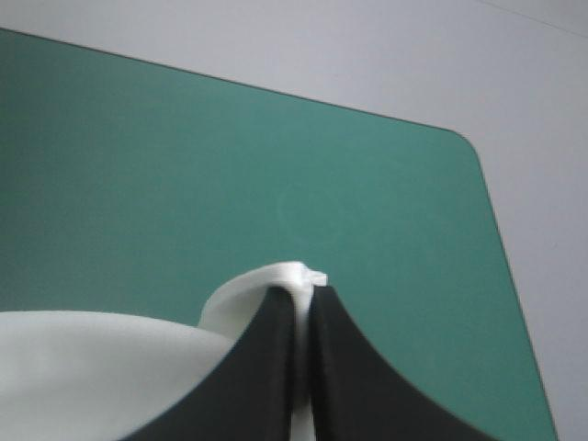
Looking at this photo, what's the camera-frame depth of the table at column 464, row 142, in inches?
Close to 21.4 inches.

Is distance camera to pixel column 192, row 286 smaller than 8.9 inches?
No.

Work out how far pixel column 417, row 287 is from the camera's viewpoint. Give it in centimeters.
Its depth is about 41.3 centimeters.

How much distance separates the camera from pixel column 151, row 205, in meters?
0.359 meters from the camera.

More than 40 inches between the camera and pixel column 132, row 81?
No.

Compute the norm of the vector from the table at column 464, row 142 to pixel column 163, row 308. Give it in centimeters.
My estimate is 39.6 centimeters.

